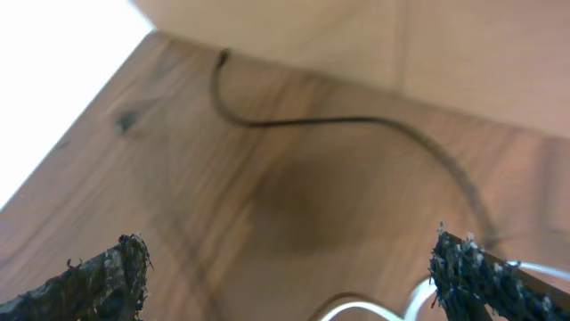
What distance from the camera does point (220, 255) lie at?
0.877ft

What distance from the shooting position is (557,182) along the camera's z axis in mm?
214

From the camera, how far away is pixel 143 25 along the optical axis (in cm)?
46.4

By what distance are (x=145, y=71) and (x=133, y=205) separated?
0.211 metres

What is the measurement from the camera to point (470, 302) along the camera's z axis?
8.1 centimetres

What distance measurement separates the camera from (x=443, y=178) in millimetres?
239

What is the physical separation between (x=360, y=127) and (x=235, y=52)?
19.6 centimetres

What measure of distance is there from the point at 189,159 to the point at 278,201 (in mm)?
122

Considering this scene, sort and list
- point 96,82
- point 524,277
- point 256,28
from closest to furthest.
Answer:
point 524,277, point 256,28, point 96,82

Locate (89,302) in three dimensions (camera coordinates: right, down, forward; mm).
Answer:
(-47, 35, 70)

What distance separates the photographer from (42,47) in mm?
379

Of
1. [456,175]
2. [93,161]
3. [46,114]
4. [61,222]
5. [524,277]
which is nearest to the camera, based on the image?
[524,277]

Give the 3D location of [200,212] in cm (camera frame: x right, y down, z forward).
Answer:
(-8.3, 5.4, 29.4)

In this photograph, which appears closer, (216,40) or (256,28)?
(256,28)

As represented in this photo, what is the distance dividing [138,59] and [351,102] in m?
0.344

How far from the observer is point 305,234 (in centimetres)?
25.3

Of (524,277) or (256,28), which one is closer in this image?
(524,277)

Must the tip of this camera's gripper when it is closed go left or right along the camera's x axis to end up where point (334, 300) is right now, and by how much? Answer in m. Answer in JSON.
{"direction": "right", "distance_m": 0.041}

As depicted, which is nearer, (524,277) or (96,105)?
(524,277)

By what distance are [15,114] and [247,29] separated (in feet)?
1.085

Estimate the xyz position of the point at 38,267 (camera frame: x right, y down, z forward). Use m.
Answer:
(-0.277, 0.123, 0.325)

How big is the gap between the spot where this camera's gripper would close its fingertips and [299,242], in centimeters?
16.2

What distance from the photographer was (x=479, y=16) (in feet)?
0.593

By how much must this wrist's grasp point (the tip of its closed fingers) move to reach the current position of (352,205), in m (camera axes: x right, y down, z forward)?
(0.061, 0.006, 0.157)

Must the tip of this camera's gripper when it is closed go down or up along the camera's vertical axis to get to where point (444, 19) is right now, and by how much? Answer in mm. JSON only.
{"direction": "up", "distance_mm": 130}

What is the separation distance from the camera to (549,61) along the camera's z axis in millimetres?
183

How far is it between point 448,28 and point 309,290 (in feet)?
0.722
